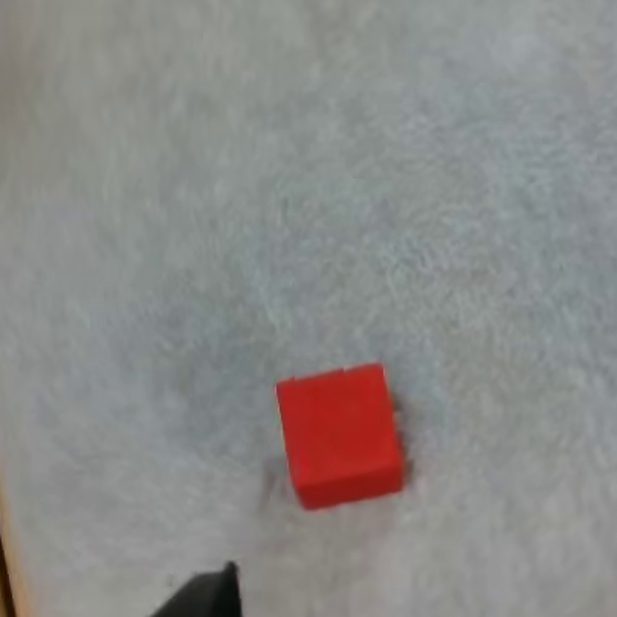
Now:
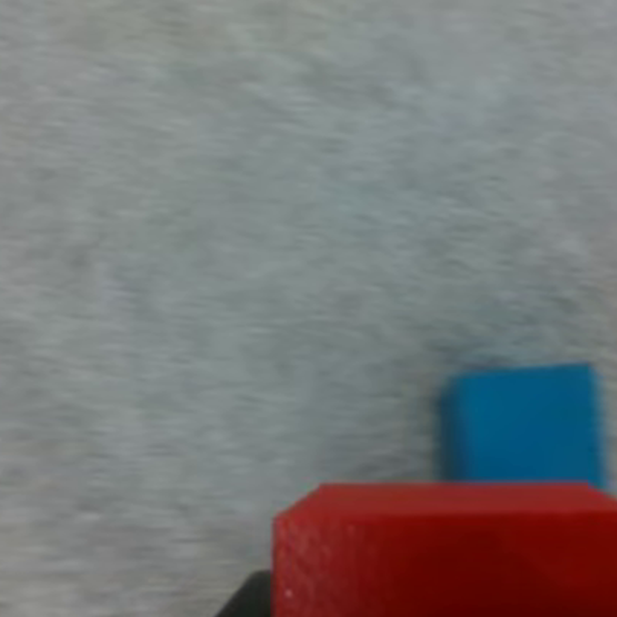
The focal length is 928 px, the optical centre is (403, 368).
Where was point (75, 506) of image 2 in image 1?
[605, 322]
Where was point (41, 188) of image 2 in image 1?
out of view
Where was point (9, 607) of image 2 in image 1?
[549, 372]
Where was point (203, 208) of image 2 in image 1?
out of view
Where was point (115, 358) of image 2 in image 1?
out of view
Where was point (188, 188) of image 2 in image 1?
out of view
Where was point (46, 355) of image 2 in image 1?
[605, 224]
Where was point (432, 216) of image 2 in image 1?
out of view
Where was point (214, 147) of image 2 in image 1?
out of view
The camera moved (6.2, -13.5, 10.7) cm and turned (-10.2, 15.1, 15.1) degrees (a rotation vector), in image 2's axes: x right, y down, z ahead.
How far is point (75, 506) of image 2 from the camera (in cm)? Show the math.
Same point in image 1: (605, 322)
Lens distortion: small
With the camera's turn undone = (605, 322) rotated by (10.2, -15.1, -15.1) degrees = (321, 137)
Disparity in y = 137 − 506 = -369 px
Pixels from centre = 137 − 368 = -231 px
Depth = (focal length × move down − pixels from centre × move ahead) ÷ disparity = (928 × (-13.5) − (-231) × 10.7) ÷ (-369) = (-12528 − (-2471.7)) ÷ (-369) = -10056.3 ÷ (-369) = 27.3 cm
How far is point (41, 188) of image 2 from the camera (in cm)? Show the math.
Same point in image 1: out of view, so can't triangulate
Depth ≈ 29.2 cm
